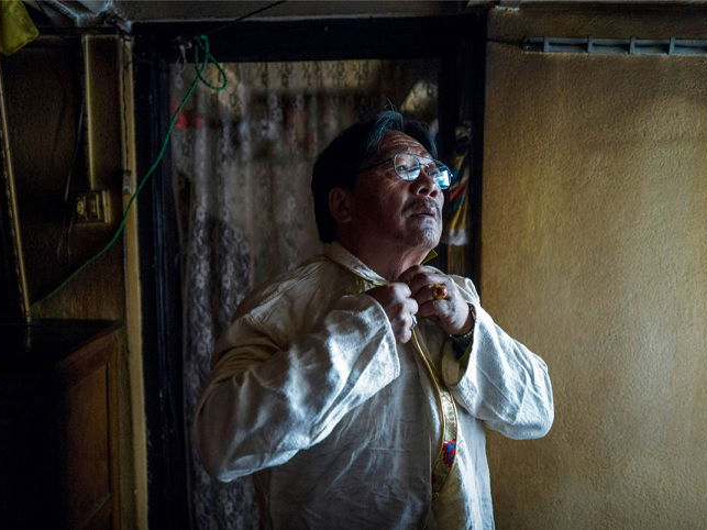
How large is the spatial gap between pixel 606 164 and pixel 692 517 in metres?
1.29

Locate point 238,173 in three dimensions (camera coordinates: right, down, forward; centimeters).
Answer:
(-46, -37, 190)

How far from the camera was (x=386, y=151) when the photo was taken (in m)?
1.10

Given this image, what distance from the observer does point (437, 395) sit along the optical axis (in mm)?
1003

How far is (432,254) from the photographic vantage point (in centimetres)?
120

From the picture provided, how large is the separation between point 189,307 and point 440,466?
1264mm

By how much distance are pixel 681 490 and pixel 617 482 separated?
0.23m

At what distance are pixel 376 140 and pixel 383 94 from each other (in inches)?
31.8

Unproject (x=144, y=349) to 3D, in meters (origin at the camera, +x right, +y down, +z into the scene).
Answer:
(-0.79, 0.32, 1.81)

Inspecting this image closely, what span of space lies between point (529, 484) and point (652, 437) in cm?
46

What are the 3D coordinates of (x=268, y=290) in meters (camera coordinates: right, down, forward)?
(-0.19, 0.06, 1.06)

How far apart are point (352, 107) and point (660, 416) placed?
1.59m

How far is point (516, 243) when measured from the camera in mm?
1647

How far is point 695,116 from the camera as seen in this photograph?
1.60 m

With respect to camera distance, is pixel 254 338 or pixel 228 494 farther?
pixel 228 494

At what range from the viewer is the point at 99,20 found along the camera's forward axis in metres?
1.68

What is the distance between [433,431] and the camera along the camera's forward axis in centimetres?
99

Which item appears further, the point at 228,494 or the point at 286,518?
the point at 228,494

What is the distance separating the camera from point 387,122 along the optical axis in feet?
3.75

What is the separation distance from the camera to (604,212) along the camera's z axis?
1.63 meters

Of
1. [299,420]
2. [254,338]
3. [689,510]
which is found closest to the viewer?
[299,420]

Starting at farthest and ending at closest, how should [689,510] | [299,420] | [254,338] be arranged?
1. [689,510]
2. [254,338]
3. [299,420]
